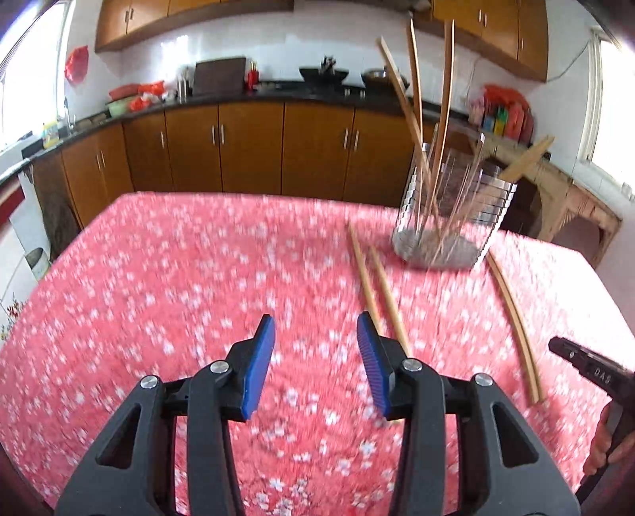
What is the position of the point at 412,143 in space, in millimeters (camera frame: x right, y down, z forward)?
(553, -661, 1230)

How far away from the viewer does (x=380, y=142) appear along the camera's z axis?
1.25m

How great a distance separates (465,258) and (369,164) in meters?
1.19

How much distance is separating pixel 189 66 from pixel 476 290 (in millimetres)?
2234

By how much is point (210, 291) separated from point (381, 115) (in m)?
1.31

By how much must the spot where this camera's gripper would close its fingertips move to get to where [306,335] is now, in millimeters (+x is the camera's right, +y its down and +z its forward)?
(-8, 32, 73)

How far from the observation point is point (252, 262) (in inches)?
10.55

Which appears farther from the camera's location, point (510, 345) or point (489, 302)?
point (489, 302)

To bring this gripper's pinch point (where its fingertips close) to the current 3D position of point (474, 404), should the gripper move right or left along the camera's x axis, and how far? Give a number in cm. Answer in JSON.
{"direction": "right", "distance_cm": 4.9}

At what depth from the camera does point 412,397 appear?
6.1 cm

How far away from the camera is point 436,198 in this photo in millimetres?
243

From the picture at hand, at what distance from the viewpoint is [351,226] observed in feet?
1.12

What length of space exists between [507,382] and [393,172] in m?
1.38

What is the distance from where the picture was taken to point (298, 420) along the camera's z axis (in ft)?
0.47

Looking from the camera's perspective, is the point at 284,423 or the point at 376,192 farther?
the point at 376,192

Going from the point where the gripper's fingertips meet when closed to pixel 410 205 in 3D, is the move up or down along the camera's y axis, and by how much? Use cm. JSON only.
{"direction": "up", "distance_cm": 9.6}

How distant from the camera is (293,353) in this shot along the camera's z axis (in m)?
0.19

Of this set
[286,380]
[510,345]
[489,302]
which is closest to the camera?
[286,380]

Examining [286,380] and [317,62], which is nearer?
[286,380]

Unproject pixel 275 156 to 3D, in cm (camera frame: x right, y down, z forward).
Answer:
(-23.8, -58.2, 131.8)

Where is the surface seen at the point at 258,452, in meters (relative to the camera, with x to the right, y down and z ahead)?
(-0.039, 0.130, 0.121)

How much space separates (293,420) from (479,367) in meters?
0.18

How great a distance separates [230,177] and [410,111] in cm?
139.7

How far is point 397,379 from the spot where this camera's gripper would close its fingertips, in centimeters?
6.5

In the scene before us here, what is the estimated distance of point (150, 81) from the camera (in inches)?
52.08

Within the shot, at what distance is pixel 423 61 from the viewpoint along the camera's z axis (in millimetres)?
1288

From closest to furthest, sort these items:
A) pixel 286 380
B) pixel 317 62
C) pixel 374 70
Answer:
pixel 286 380 → pixel 374 70 → pixel 317 62
